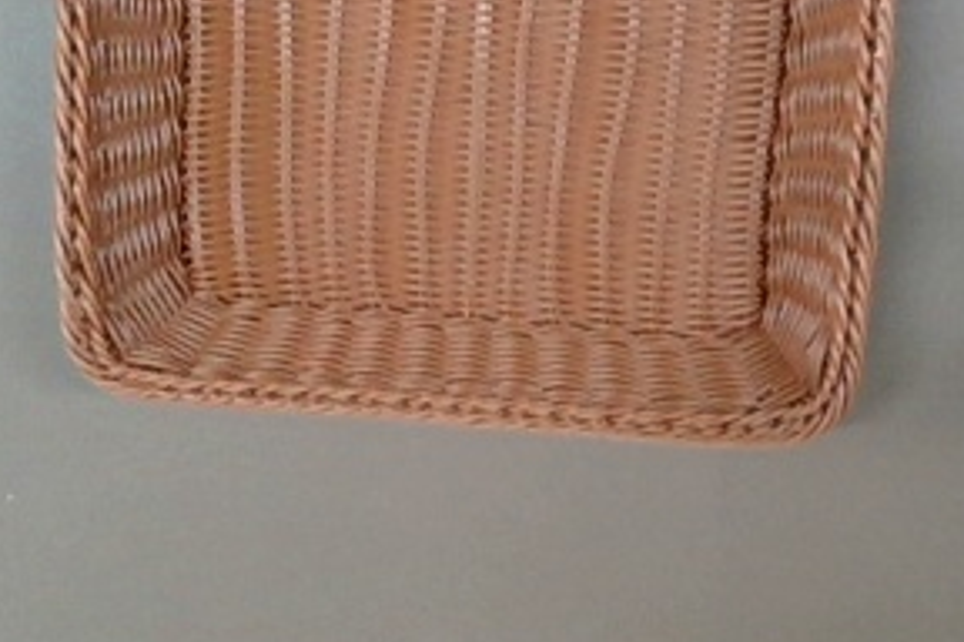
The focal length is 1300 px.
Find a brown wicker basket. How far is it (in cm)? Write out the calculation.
Location: (456, 128)
Edge pixels: (57, 101), (882, 157)
Span in the image = √((882 - 57)² + (157 - 101)²) = 827 px
Physical span ≈ 34.6 cm
Distance = focal length × physical span / span in the image = 1300 × 34.6 / 827 = 54.4 cm
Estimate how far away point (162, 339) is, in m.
0.58
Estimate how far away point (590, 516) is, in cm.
62.6
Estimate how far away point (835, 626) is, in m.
0.63
